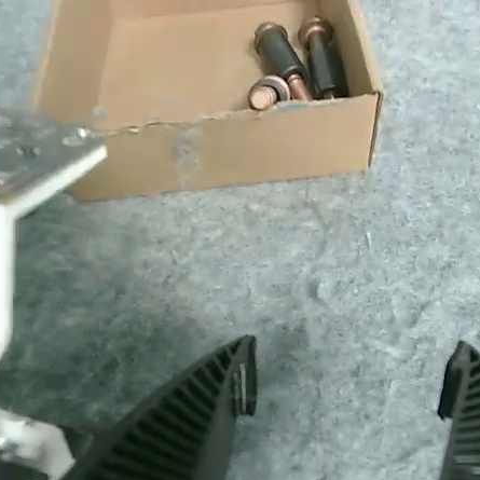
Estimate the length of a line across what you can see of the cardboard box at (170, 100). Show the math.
Actual size ≈ 14.8 cm
Opposite edges: (33, 100), (380, 100)
Apparent size = 380 − 33 = 347 px
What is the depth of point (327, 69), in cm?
26.3
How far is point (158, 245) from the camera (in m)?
0.229
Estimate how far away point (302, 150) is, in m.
0.228
